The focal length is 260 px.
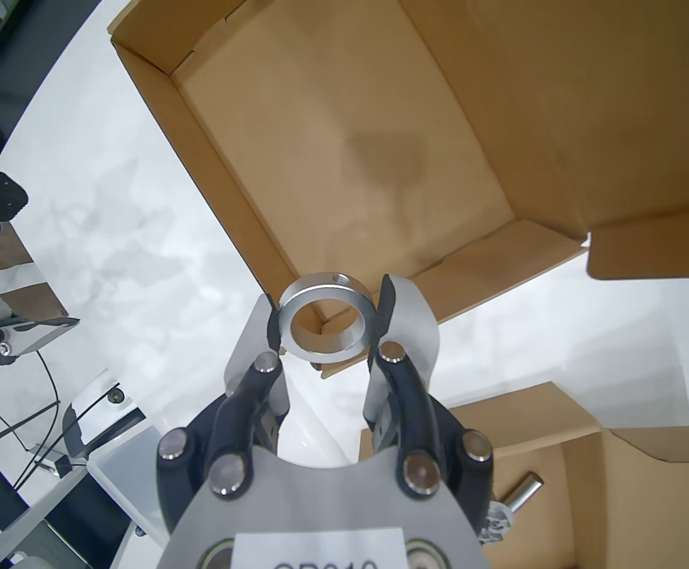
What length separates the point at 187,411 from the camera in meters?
0.331

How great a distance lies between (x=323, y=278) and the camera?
120 mm

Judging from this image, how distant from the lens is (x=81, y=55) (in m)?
0.263

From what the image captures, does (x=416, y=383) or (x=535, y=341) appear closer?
(x=416, y=383)

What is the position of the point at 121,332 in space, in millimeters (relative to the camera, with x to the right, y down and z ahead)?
(-275, 63, 320)

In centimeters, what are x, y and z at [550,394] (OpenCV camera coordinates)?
(21.2, 11.0, 24.2)

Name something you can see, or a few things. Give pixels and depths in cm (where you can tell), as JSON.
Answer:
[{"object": "metal ring", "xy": [323, 288]}, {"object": "metal pin", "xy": [522, 490], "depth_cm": 27.6}]

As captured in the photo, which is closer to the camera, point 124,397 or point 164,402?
point 164,402

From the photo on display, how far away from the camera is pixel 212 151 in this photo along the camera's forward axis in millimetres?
252

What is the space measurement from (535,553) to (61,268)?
0.718m

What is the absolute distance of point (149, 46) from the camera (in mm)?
199

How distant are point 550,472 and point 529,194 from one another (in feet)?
1.015

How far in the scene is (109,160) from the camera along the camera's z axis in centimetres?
28.0

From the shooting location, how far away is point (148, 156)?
0.892 feet

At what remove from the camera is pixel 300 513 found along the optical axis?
2.00 inches

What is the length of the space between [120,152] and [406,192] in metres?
0.320

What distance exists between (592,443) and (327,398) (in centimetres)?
26.3

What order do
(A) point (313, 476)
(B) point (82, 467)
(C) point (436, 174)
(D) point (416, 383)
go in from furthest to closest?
(B) point (82, 467) → (C) point (436, 174) → (D) point (416, 383) → (A) point (313, 476)
